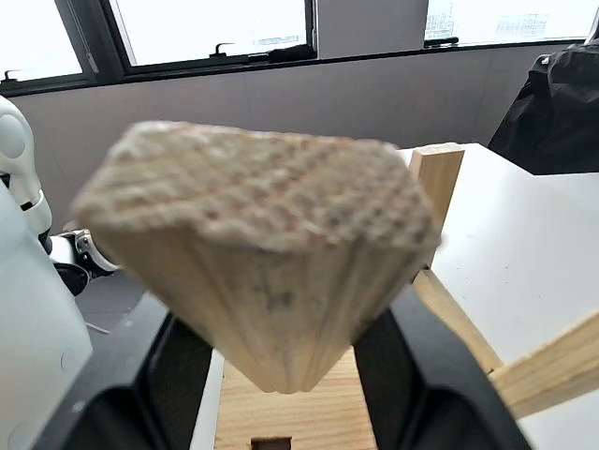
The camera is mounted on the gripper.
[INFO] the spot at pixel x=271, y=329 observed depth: 64 mm
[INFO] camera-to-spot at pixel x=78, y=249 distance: 377 mm
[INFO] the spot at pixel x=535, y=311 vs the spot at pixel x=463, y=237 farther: the spot at pixel x=463, y=237
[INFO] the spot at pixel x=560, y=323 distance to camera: 350 mm
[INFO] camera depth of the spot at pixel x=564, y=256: 444 mm
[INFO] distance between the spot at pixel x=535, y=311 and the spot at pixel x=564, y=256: 154 mm
